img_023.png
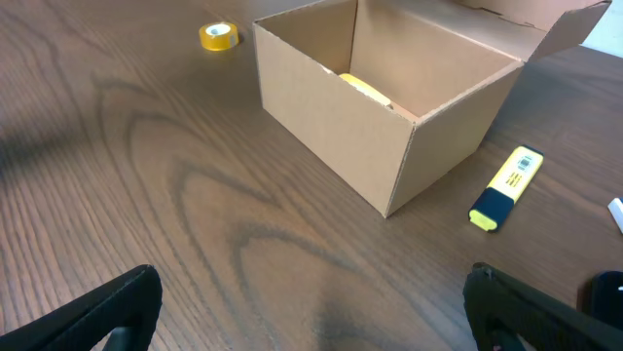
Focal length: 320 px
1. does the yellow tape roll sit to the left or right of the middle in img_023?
Left
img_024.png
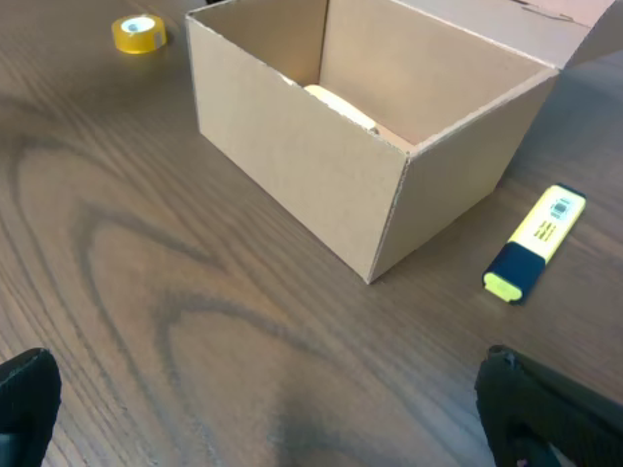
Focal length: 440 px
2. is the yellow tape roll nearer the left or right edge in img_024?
Left
